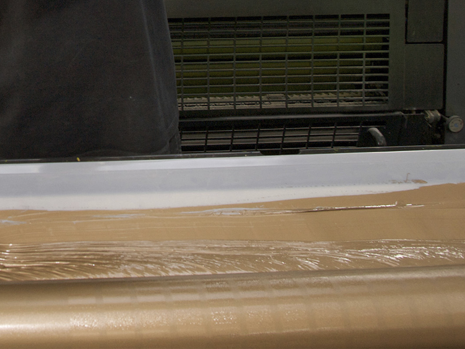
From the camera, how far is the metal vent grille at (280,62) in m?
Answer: Around 1.54 m.
